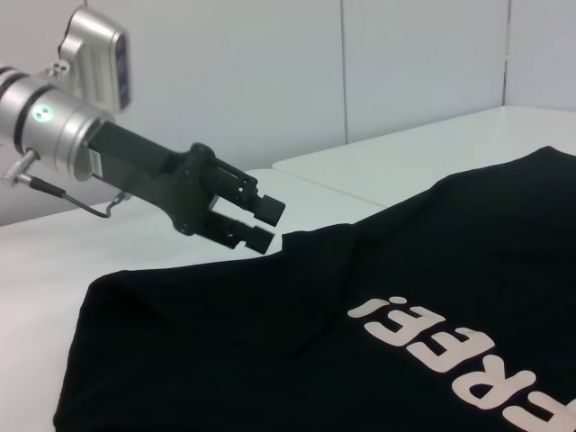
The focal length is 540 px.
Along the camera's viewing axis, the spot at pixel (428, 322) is 16 in out.
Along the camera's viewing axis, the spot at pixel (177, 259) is 22 in out.
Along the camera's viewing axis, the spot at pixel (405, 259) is 19 in out.
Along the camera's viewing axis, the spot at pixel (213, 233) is 18 in out.
